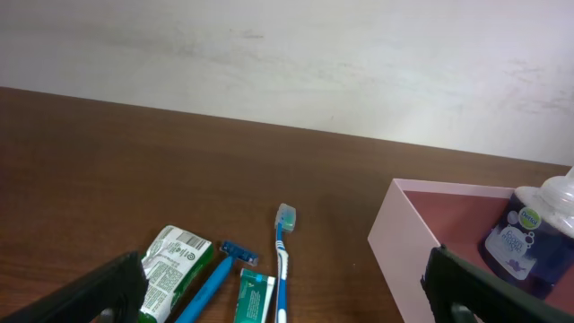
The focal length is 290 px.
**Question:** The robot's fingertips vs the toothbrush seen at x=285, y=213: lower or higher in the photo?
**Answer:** Lower

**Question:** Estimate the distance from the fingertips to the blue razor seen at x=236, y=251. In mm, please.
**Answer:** 220 mm

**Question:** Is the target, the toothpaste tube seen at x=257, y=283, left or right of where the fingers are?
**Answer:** Left

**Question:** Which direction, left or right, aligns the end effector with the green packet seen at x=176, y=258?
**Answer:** Left

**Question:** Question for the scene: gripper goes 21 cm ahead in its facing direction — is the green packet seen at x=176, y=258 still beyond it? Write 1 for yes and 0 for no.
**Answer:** 0

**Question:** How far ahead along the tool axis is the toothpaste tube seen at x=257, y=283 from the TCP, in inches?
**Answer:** 4.8 in

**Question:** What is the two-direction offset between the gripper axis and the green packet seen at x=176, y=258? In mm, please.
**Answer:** Left by 97 mm / down by 116 mm

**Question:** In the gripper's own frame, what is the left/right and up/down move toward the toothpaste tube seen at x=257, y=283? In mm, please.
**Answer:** Left by 28 mm / down by 149 mm

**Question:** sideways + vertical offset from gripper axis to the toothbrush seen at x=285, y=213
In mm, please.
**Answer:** Left by 3 mm / down by 144 mm

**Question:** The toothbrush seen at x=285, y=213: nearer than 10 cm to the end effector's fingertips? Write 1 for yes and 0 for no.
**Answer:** 0

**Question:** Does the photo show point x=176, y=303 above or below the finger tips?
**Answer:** Below

